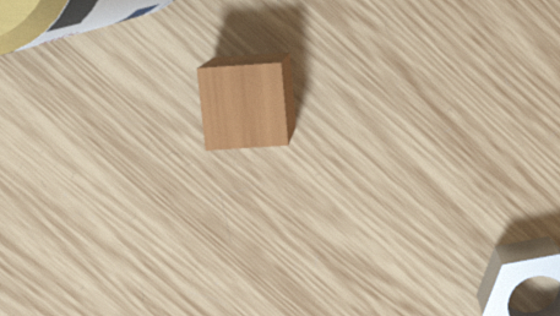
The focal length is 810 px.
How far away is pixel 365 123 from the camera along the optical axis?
320mm

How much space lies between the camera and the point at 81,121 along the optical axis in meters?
0.333

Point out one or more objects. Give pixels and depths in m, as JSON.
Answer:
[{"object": "block", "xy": [246, 101], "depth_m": 0.292}, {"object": "nut", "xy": [525, 265], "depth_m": 0.306}]

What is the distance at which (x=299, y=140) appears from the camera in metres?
0.324

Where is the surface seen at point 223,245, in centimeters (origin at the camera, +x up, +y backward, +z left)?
(-3.6, -33.9, 2.3)

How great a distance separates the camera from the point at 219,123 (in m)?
0.295

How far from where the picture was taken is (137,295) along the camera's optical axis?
34.9 cm

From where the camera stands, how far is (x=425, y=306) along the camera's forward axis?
0.336 m

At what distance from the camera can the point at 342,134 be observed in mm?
322

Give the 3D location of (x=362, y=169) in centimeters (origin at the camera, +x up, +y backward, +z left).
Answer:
(-0.5, -32.4, -3.3)

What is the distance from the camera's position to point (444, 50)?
12.16 inches
